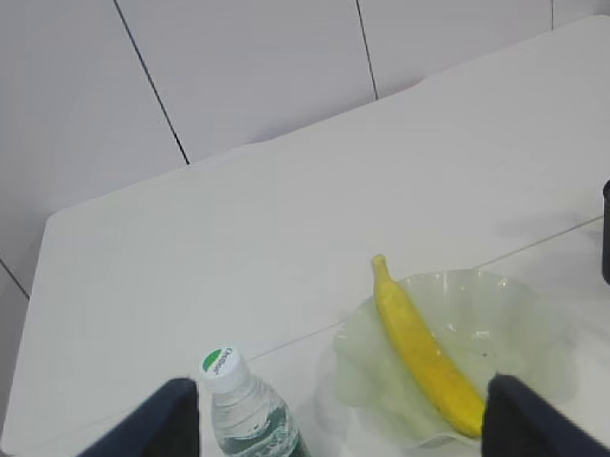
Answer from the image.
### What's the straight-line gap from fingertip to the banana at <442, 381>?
Looks like 42.0 cm.

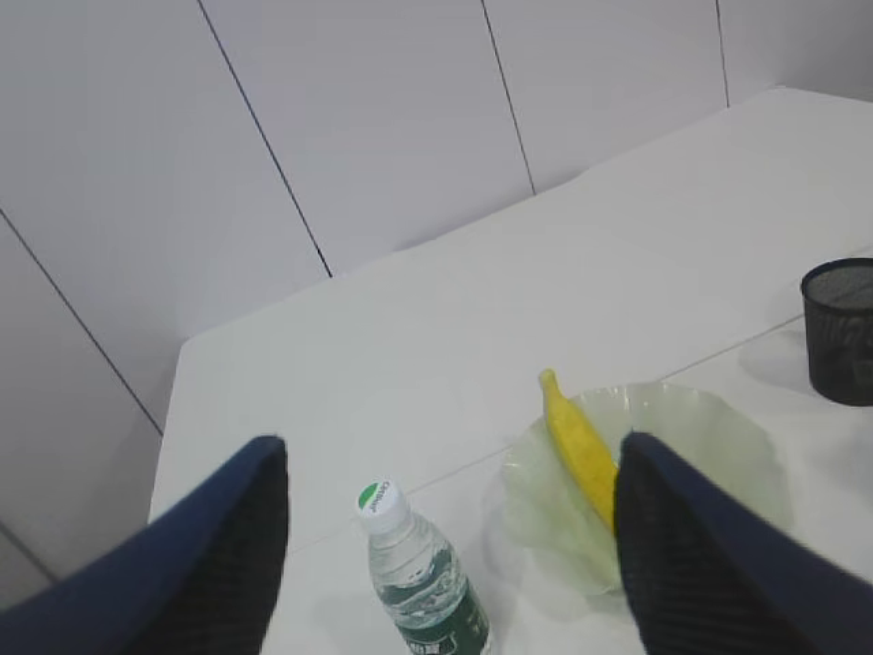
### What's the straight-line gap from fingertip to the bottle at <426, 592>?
Looks like 35.2 cm.

